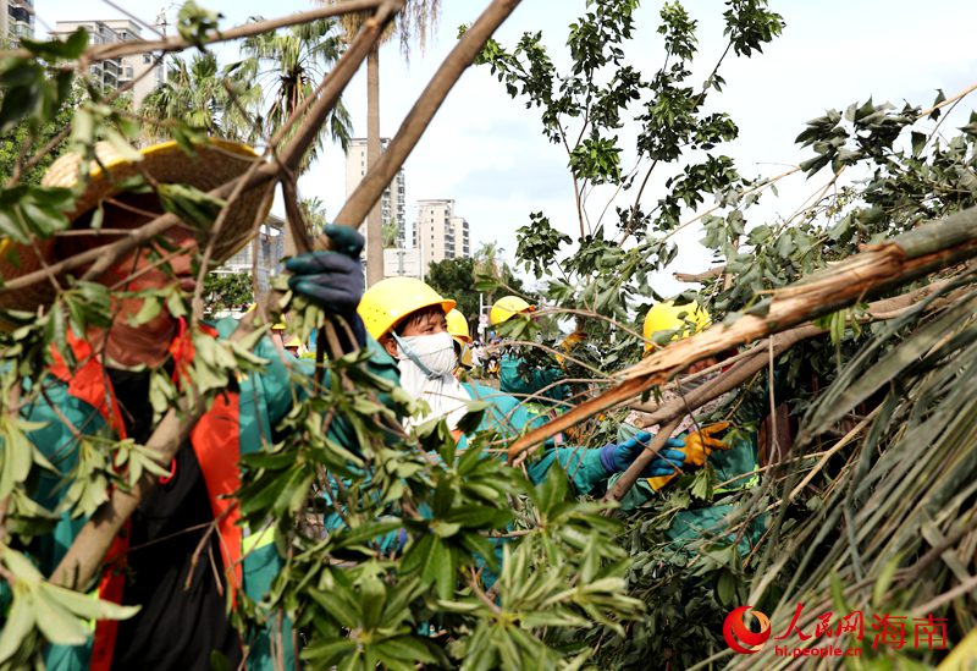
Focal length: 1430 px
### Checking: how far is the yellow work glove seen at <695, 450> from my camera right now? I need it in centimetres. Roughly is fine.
Looks like 347 cm.

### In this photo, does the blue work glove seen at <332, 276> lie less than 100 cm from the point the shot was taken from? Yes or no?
no

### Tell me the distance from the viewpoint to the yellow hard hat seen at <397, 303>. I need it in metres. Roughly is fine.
It's about 4.28 m away.

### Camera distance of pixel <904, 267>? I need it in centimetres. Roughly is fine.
Maybe 242 cm.

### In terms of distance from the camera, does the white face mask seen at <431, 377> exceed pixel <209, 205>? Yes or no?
yes

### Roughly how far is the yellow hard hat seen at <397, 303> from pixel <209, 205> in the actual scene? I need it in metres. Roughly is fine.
approx 2.04 m

